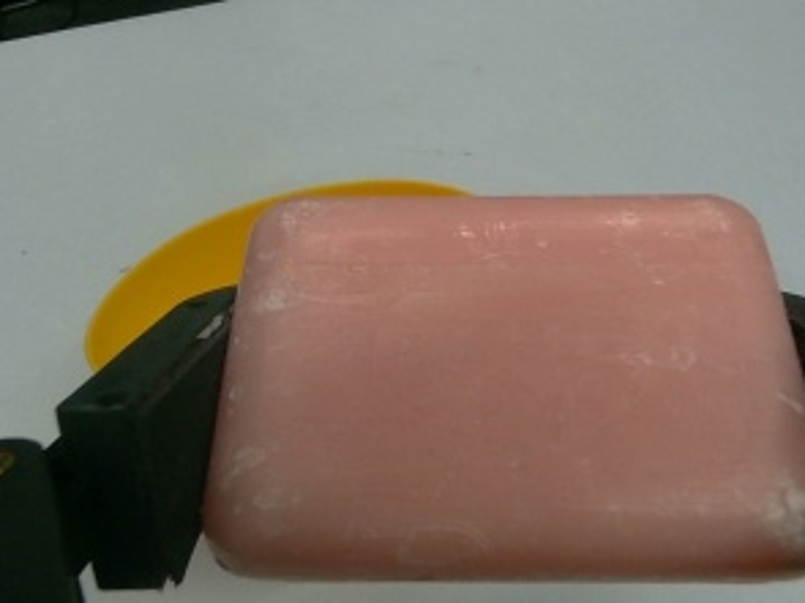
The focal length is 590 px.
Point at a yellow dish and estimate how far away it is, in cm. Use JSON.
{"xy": [192, 266], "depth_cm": 18.4}
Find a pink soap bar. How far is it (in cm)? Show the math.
Position in the image: (517, 413)
Edges: (225, 388), (803, 388)
Size in pixels = 803 − 225 = 578 px
Physical size ≈ 7.2 cm
Depth = focal length × physical size / size in pixels = 590 × 7.2 / 578 = 7.3 cm
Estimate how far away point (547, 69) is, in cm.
33.3
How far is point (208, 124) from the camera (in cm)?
29.4
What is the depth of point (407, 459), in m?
0.068
